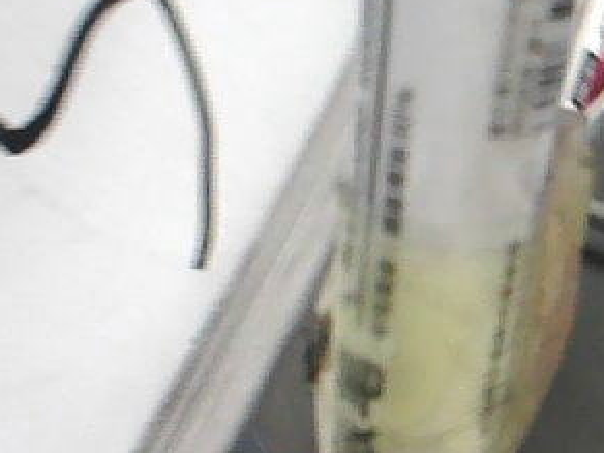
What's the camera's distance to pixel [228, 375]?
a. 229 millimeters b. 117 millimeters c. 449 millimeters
a.
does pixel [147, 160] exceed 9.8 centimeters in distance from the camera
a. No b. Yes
b.
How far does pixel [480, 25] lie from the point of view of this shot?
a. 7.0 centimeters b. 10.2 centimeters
a.
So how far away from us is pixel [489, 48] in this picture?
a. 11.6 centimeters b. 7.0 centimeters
b.
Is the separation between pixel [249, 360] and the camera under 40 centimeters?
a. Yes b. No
a.
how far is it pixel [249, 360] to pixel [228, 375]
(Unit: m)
0.006 meters
